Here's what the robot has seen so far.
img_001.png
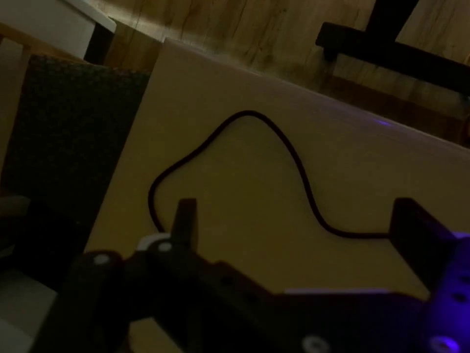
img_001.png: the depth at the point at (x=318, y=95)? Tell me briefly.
The point at (x=318, y=95) sits 19.8 inches from the camera.
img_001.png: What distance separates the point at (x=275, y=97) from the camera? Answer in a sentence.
The distance between the lens and the point at (x=275, y=97) is 19.9 inches.
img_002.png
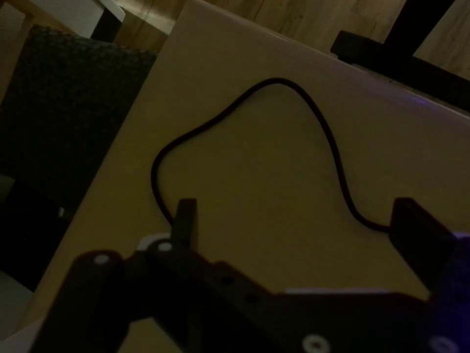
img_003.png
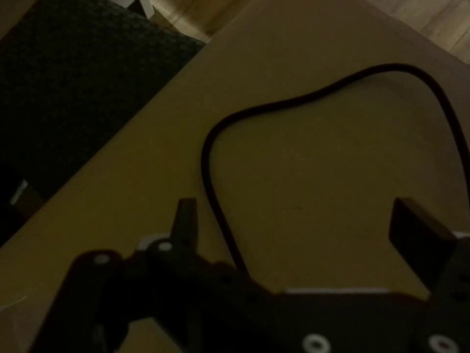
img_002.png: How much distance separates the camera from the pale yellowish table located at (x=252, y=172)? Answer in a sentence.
The pale yellowish table located at (x=252, y=172) appears at a camera distance of 17.8 inches.
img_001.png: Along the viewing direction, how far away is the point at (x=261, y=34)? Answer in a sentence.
By my estimate, the point at (x=261, y=34) is 50.7 inches from the camera.
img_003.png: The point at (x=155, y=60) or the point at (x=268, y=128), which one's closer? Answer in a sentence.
Of the point at (x=155, y=60) and the point at (x=268, y=128), the one nearer the lens is the point at (x=268, y=128).
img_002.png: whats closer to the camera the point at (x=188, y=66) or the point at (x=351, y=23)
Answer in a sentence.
Between the point at (x=188, y=66) and the point at (x=351, y=23), the one that comes first in depth is the point at (x=188, y=66).
